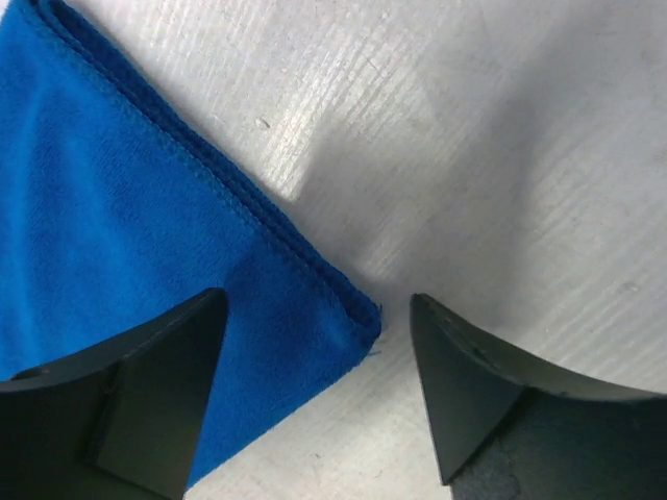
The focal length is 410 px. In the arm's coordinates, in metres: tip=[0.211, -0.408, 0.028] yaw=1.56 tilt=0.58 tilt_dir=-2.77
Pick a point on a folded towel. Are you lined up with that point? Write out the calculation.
Folded towel: at (156, 260)
Going straight down, the gripper lands at: (321, 296)
Error right in the image ≈ -0.071 m
Error up in the image ≈ 0.007 m
Image right, in the arm's axes = (cos(yaw), sin(yaw)) = (cos(1.56), sin(1.56)) = (0.011, 1.000)
Image up, in the arm's axes = (-sin(yaw), cos(yaw)) = (-1.000, 0.011)
Move = error right × image right + error up × image up = -0.071 × (0.011, 1.000) + 0.007 × (-1.000, 0.011) = (-0.008, -0.071) m
Target = tip + move = (0.211, -0.408) + (-0.008, -0.071) = (0.203, -0.479) m
Length of the move = √((-0.008)² + (-0.071)²) = 0.071 m
Lined up (within 0.02 m)? 0.071 ≥ 0.02, so no
